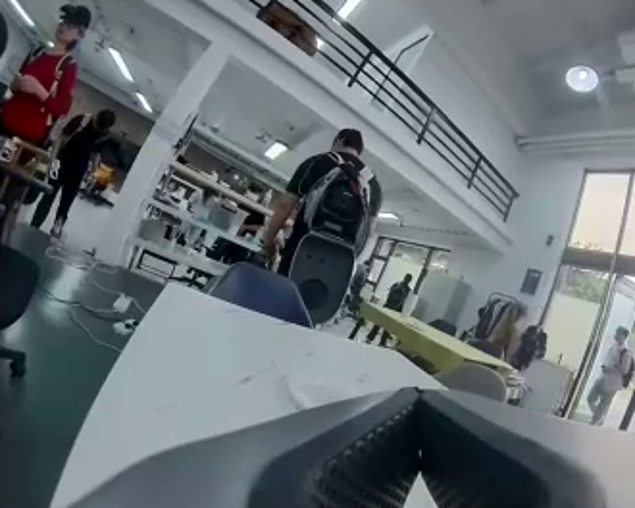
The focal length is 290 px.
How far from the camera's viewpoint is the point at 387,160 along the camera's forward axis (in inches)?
138.34

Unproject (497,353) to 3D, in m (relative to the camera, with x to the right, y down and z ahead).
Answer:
(1.354, 0.807, 1.901)

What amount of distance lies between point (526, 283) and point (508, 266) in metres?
0.498

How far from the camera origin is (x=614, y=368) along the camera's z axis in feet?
8.510

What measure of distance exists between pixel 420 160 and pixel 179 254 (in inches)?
120.16

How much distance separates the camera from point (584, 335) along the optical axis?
123.02 inches

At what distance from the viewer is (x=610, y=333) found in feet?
9.175

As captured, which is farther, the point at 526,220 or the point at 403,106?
the point at 526,220

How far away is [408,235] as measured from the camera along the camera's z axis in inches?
254.00

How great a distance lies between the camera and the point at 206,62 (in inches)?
100.75

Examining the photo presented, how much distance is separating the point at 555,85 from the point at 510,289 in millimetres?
4120

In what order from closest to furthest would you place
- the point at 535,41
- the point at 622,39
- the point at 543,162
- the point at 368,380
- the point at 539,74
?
the point at 368,380, the point at 622,39, the point at 535,41, the point at 539,74, the point at 543,162

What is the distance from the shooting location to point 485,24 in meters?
3.633

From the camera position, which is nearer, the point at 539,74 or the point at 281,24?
the point at 281,24

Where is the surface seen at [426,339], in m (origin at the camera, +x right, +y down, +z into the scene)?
(0.632, 0.530, 1.634)

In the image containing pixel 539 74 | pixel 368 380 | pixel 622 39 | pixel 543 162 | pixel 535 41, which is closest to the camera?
pixel 368 380

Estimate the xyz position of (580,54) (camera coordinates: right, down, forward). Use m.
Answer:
(3.996, -3.429, 2.869)

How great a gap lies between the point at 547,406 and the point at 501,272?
2.505m

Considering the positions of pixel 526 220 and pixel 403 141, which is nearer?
pixel 403 141

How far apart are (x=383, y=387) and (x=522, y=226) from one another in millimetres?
5424

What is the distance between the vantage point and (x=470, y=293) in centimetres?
494.3

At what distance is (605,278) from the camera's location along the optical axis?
3075mm

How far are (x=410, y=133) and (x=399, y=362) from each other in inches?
147.83
